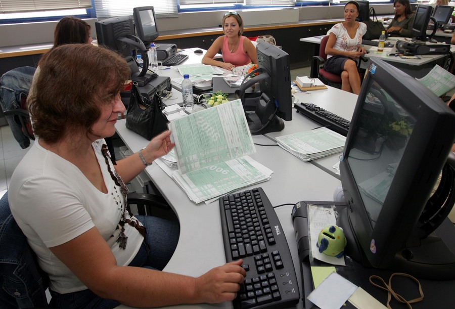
The actual length of the monitor stand at (262, 105) is close to 0.27 m.
Judging from the image, the black computer monitor at (270, 90) is about 0.37 m long.
The width across the paper document at (211, 137) works out to 0.28 m.
The scene depth at the black computer monitor at (270, 90) is 1.73 m.
Measured end to end, the plastic water bottle at (187, 93) is approximately 0.19 m.
Of the pair the paper document at (211, 137) and the monitor stand at (262, 105), the one farther out is the monitor stand.
The dark handbag on back desk at (145, 114) is at a depth of 1.72 m.
